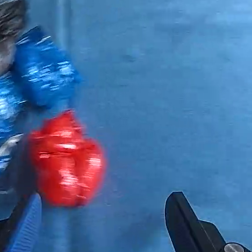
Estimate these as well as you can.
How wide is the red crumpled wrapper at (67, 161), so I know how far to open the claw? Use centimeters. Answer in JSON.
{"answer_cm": 5.7}

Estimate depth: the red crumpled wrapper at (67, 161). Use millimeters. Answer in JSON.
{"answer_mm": 206}

